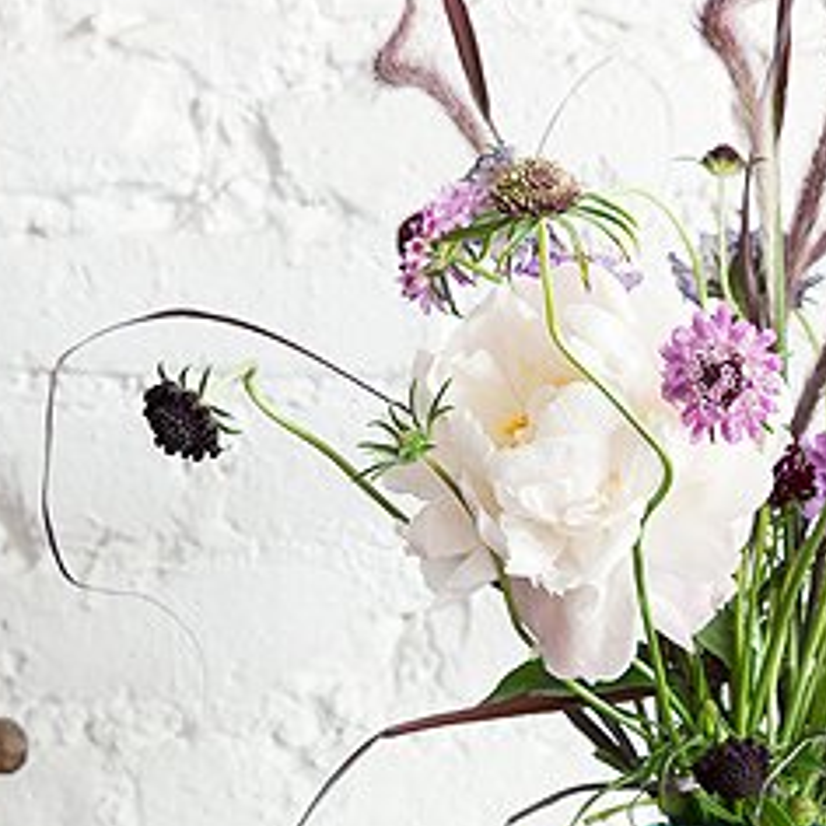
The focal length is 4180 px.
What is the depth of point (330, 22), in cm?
155.1
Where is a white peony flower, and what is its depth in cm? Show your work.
Position in the image: (575, 474)
Edge pixels: (502, 285), (628, 666)
Size in the image = sqrt((628 - 502)**2 + (666 - 285)**2) = 401 px
True size ~ 11.8 cm
Depth = focal length * true size / size in the image = 4180 * 11.8 / 401 = 123.0 cm
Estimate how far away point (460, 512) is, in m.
1.253
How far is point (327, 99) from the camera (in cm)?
155.1
